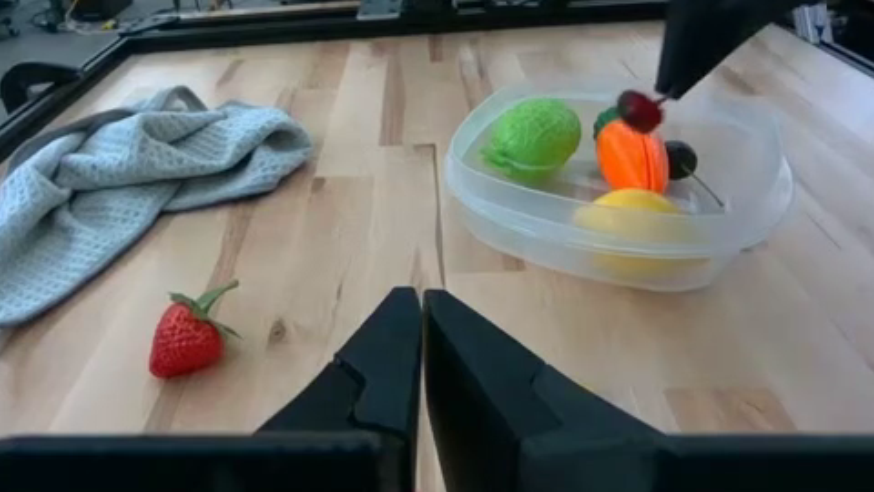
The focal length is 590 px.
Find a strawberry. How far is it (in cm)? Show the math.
Pixel: (188, 338)
Opposite edges: (156, 331), (232, 328)
Span in the image = sqrt((232 - 156)^2 + (331 - 328)^2) = 76 px
True span: about 3.7 cm
Depth = focal length * true span / span in the image = 590 * 3.7 / 76 = 28.7 cm
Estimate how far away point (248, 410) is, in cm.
25.5
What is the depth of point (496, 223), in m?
0.305
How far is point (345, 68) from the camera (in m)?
0.601
